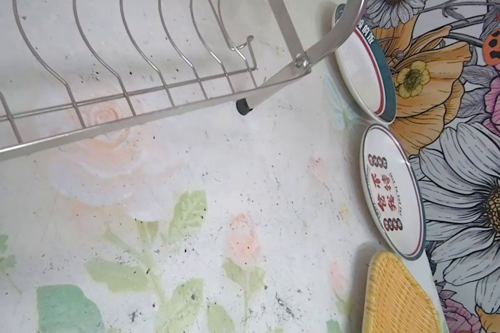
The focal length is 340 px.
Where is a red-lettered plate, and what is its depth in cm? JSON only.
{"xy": [393, 199], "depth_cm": 55.0}
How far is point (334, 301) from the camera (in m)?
0.384
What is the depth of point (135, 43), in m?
0.280
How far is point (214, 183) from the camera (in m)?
0.305
